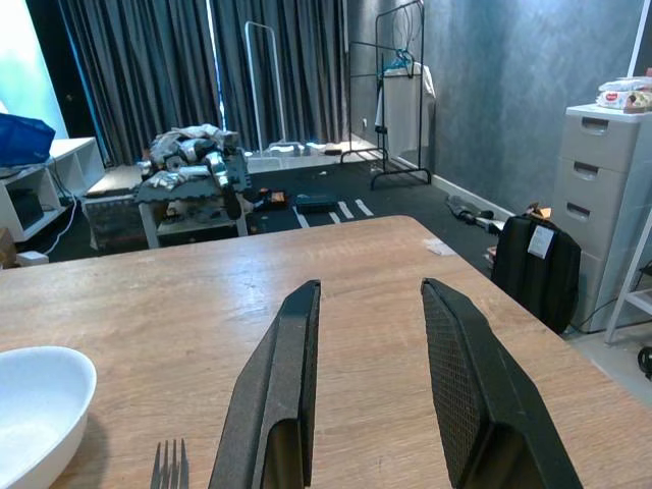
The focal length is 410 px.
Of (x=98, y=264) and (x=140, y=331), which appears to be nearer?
(x=140, y=331)

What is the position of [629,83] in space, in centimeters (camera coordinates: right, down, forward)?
(91.8, -46.6, 125.7)

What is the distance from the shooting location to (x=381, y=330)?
0.403 metres

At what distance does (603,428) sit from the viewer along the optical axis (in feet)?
0.914

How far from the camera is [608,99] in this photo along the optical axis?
4.210 ft

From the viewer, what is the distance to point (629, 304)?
1338mm

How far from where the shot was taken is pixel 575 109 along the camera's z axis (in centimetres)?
133.9

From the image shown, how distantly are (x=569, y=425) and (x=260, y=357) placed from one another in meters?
0.295

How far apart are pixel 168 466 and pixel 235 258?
335mm

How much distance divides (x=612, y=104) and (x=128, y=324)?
57.37 inches

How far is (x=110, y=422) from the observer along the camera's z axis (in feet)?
1.023

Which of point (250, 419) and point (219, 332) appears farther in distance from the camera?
point (219, 332)

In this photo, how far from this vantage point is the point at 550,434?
6.7 centimetres

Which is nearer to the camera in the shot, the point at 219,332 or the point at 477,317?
the point at 477,317

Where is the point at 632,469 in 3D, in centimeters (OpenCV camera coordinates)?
(18.4, 14.1, 25.0)

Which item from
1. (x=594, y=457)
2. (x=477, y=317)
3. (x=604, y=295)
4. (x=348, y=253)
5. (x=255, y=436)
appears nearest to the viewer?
(x=255, y=436)

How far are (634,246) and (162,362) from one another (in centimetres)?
144.3

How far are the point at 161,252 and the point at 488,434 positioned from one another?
0.617 metres

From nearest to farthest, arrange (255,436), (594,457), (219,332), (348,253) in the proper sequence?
(255,436), (594,457), (219,332), (348,253)

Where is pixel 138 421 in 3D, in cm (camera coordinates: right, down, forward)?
(-14.4, 14.0, 31.2)

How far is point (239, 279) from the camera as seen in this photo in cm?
52.5

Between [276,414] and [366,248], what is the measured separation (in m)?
0.536

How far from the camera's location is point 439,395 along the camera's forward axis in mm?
92
